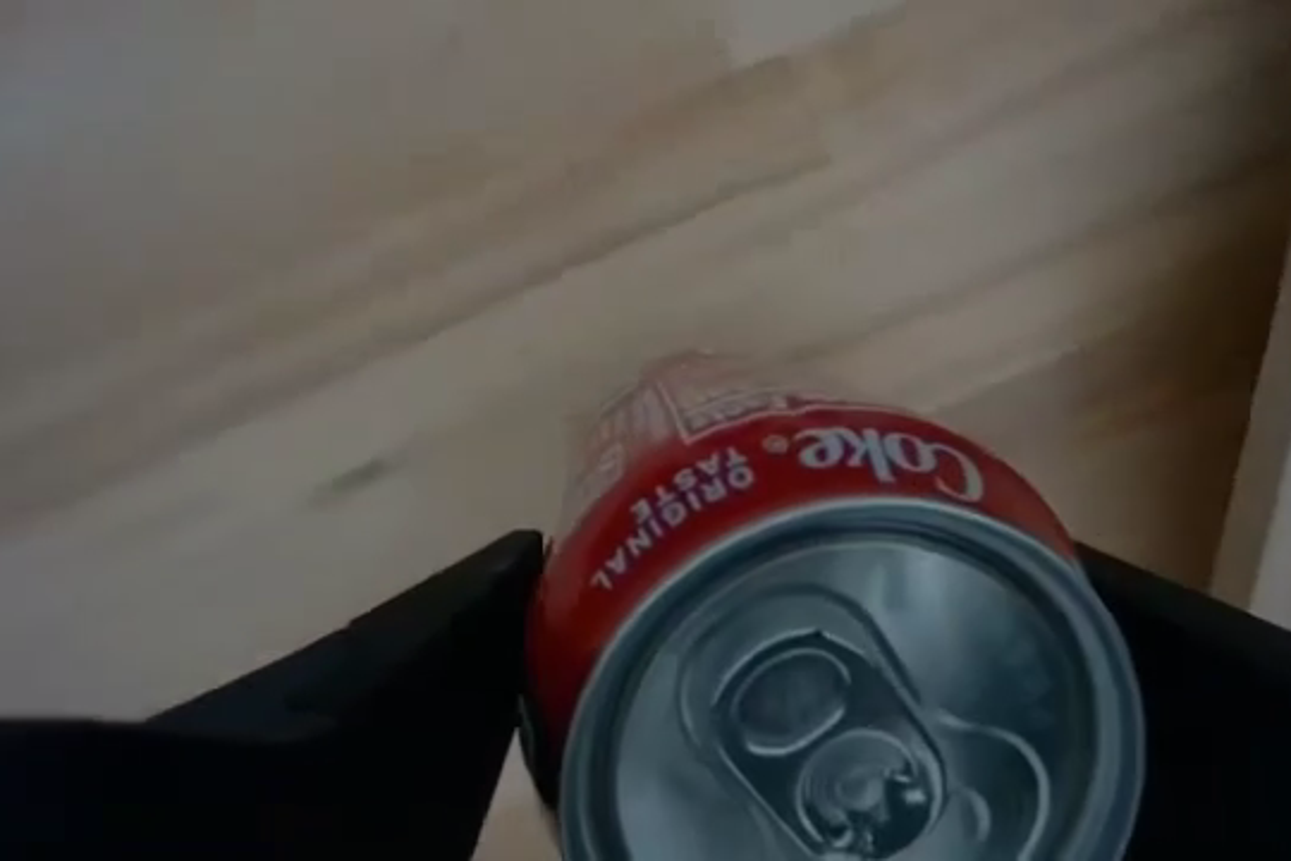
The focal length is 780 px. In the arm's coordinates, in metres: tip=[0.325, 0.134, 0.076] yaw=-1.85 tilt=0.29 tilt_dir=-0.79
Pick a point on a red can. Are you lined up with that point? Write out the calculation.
Red can: at (835, 678)
Where the gripper would land: (791, 572)
Error right in the image ≈ -0.004 m
Error up in the image ≈ 0.000 m
Image right, in the arm's axes = (cos(yaw), sin(yaw)) = (cos(-1.85), sin(-1.85)) = (-0.276, -0.961)
Image up, in the arm's axes = (-sin(yaw), cos(yaw)) = (0.961, -0.276)
Move = error right × image right + error up × image up = -0.004 × (-0.276, -0.961) + 0.000 × (0.961, -0.276) = (0.001, 0.004) m
Target = tip + move = (0.325, 0.134) + (0.001, 0.004) = (0.326, 0.138) m
Length of the move = √(0.001² + 0.004²) = 0.004 m
Lined up (within 0.02 m)? 0.004 < 0.02, so yes
